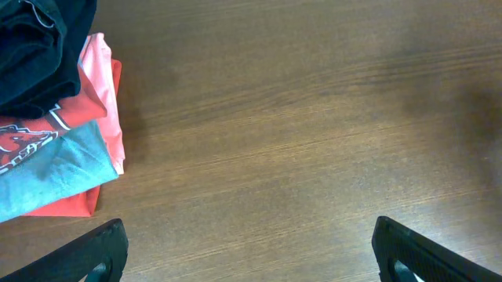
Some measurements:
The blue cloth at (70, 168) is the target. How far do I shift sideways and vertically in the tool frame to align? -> left: 19.5cm and down: 7.3cm
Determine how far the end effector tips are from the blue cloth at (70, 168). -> 26.3cm
